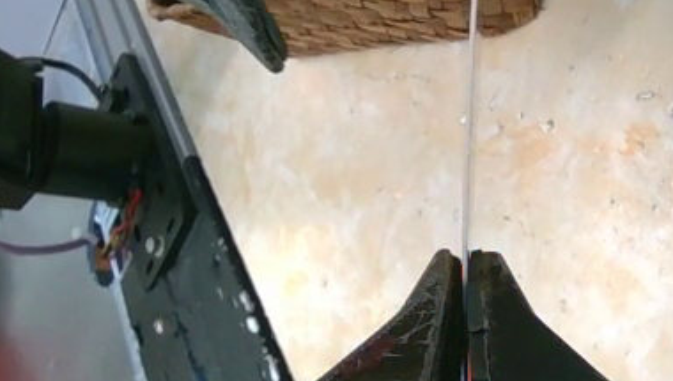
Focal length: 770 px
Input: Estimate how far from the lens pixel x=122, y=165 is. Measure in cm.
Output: Around 55.2 cm.
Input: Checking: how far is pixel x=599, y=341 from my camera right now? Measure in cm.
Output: About 24.3 cm.
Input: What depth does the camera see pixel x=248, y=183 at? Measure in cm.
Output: 45.7 cm from the camera.
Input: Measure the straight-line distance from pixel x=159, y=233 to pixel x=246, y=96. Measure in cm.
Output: 11.2 cm
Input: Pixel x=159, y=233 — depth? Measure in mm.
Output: It's 522 mm away.
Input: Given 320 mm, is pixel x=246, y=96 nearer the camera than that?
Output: no
